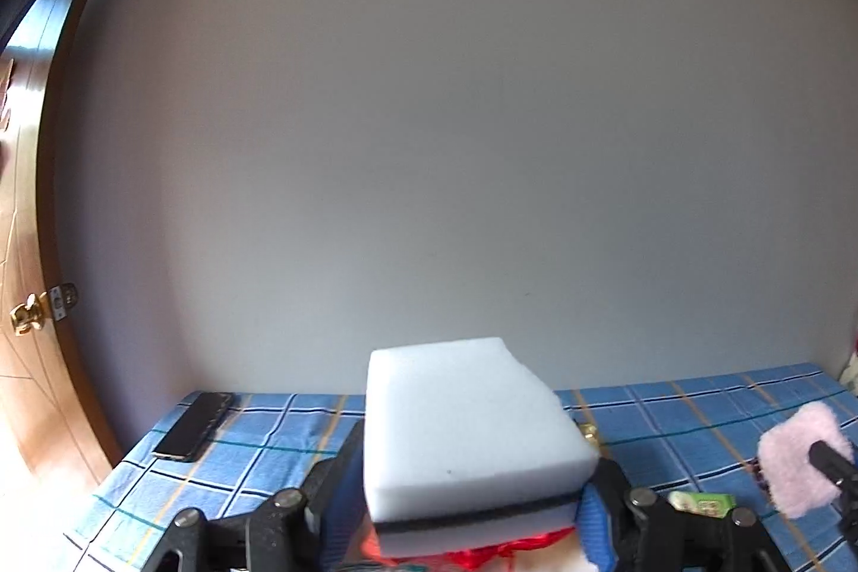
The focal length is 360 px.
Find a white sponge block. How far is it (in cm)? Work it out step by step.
Pixel: (463, 430)
Endpoints: (364, 438), (569, 416)
Span in the image = √((569 - 364)² + (438 - 416)²) = 206 px
Real span ≈ 5.8 cm
Depth = focal length × real span / span in the image = 360 × 5.8 / 206 = 10.1 cm
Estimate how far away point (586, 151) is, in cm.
38.9
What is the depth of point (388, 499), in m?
0.076
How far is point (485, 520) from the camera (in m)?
0.081
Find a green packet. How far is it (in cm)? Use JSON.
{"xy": [714, 505], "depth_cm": 23.5}
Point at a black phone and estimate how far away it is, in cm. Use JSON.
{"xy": [186, 438], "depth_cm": 35.9}
